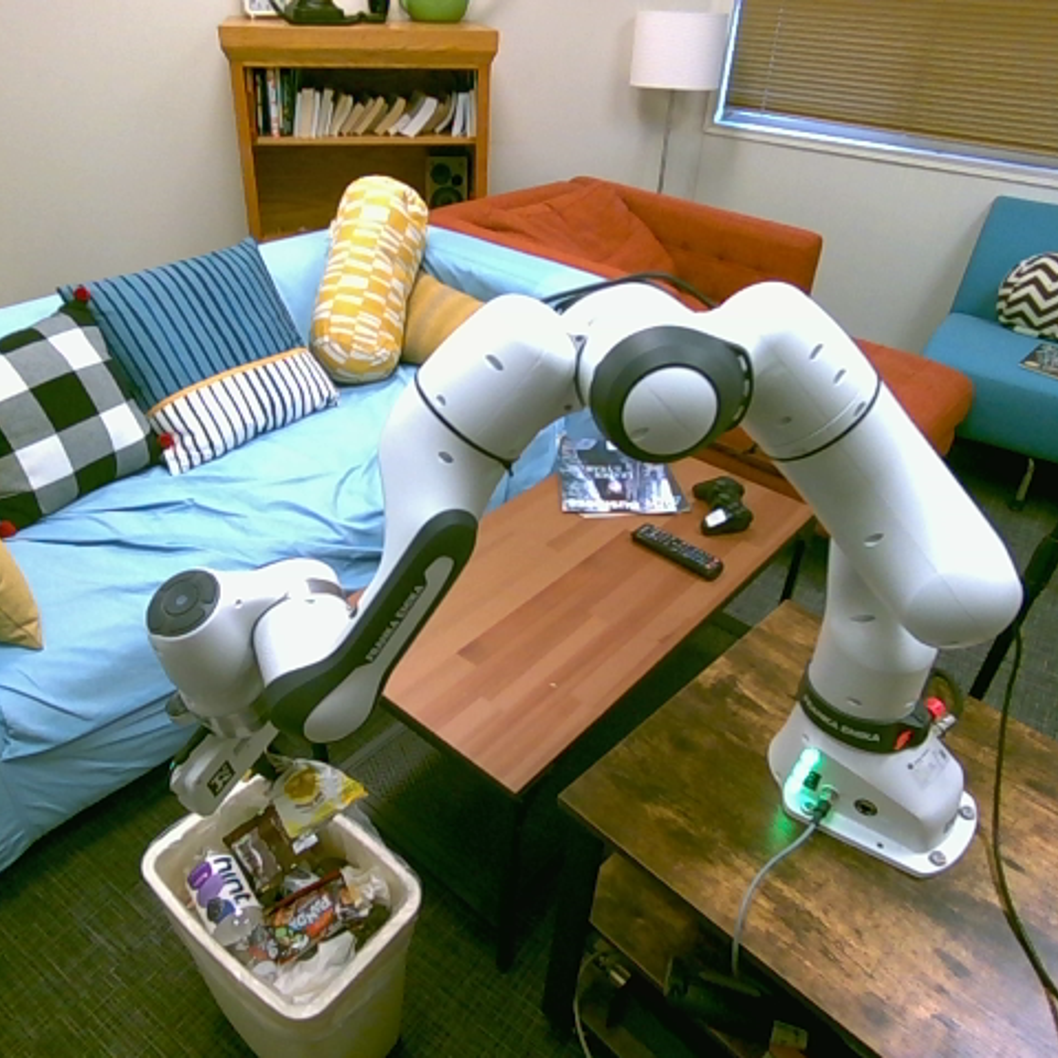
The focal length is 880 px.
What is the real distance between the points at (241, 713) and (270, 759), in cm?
15.9
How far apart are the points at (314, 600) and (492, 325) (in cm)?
29.5
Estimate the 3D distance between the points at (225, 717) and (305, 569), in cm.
16.0
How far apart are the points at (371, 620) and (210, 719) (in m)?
0.225
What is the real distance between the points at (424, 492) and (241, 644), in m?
0.229
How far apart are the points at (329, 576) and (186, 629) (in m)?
0.144
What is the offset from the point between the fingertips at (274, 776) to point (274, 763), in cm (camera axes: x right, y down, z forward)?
0.8, -2.5, -3.6
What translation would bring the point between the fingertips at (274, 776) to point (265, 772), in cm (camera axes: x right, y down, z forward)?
0.1, -1.8, -4.6
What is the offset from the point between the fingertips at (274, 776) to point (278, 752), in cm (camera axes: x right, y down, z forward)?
1.3, -3.7, -3.7
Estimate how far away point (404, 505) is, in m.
0.712
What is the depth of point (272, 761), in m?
0.977
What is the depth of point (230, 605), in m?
0.762
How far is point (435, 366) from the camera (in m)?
0.705
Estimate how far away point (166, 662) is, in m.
0.767
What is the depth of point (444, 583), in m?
0.734
